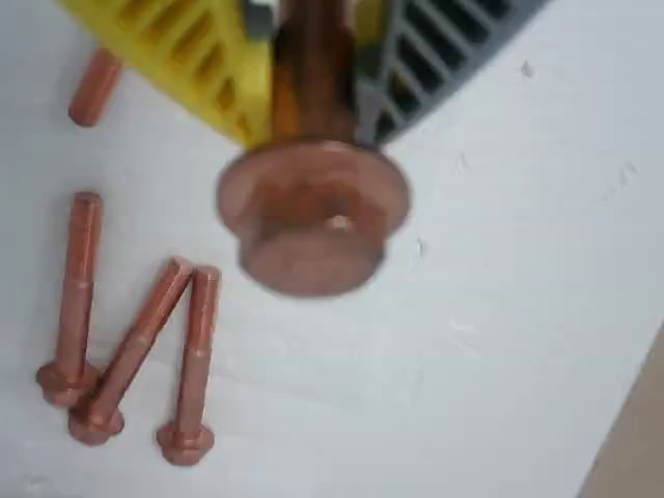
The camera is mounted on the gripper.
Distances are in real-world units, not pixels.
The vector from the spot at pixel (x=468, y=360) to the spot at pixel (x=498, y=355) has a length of 1.7 cm.
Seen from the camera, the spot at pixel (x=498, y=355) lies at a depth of 26.2 cm.
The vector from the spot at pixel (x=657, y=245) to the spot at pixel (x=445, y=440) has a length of 16.1 cm.
